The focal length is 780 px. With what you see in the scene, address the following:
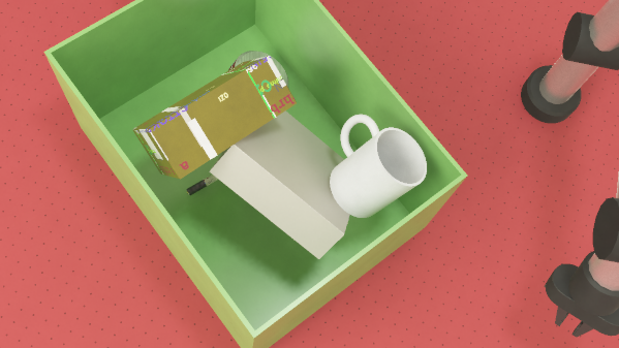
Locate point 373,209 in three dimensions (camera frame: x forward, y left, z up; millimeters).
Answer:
(913, -75, -41)

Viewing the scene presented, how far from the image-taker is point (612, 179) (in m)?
1.138

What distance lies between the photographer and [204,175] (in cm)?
108.3

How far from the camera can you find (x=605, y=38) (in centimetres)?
95.2

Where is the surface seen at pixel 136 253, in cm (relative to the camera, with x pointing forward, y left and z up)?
(104.3, 22.8, -10.5)

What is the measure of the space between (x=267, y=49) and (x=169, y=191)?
26.0 cm

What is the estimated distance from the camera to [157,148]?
0.841 meters

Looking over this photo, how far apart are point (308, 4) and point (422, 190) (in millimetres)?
278

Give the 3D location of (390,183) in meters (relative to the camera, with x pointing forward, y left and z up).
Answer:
(0.863, -0.090, -0.010)

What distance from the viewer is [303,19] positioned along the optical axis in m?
1.002

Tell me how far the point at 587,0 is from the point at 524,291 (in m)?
0.500

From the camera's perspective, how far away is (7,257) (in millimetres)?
1027

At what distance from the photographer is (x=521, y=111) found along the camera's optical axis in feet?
3.814

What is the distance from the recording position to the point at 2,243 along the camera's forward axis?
103.2cm

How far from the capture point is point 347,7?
1.196m
